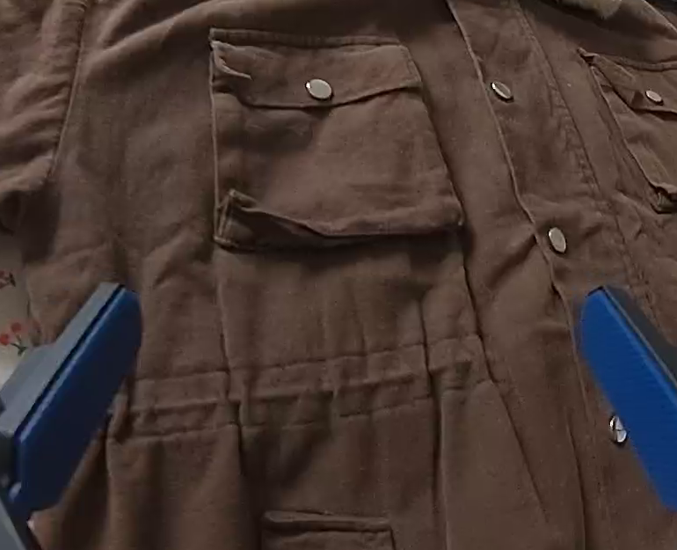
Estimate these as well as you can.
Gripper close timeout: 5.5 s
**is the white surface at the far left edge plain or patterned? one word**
Patterned

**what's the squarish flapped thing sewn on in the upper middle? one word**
Pocket

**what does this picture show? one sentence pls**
A brown jacket with flap pockets and metal buttons lies spread out between two blue-padded gripper fingers.

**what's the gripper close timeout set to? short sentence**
The gripper close timeout is 5.5 s.

**Camera-to-large brown coat @ [345, 168] range?**
0.27 m.

**Tell me the distance from the viewpoint to the surface at [269, 473].**
0.21 m.

**The surface at [7, 404]: less than 0.034 m from camera? Return a boolean.**
False

